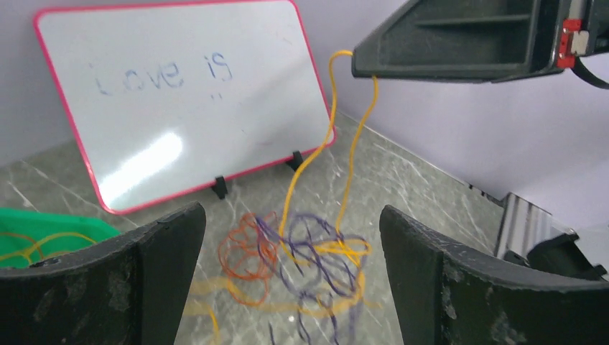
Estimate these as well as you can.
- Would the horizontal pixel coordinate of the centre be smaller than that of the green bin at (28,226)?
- no
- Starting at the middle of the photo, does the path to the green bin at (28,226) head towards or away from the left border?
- towards
